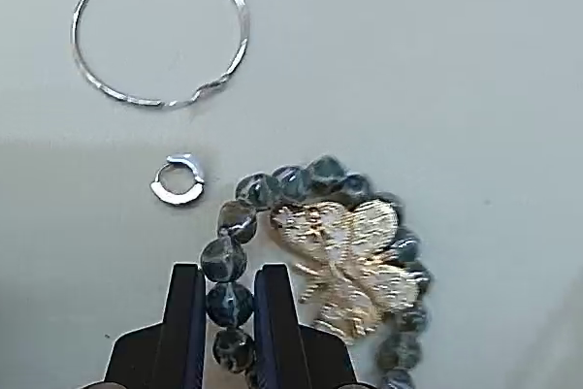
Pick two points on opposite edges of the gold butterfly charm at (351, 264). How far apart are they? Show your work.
Actual size ≈ 3.4 cm
Edge pixels: (327, 201), (376, 329)
Size in the image = √((376 − 327)² + (329 − 201)²) = 137 px
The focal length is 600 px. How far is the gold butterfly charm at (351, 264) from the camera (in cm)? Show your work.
Distance = focal length × actual size ÷ size in the image = 600 × 3.4 ÷ 137 = 14.9 cm
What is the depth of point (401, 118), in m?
0.163
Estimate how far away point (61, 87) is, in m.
0.159
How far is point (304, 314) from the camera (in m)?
0.139
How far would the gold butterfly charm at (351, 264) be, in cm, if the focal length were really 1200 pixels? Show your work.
Distance = focal length × actual size ÷ size in the image = 1200 × 3.4 ÷ 137 = 29.8 cm
